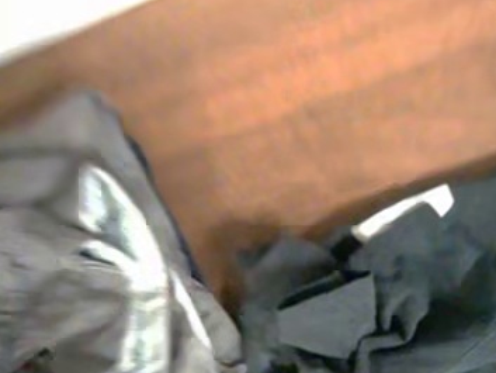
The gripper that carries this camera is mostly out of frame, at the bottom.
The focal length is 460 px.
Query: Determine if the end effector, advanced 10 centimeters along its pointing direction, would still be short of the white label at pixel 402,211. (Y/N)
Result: Y
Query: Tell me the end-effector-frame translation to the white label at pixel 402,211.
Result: 9.4 centimeters right, then 8.7 centimeters down, then 24.9 centimeters forward
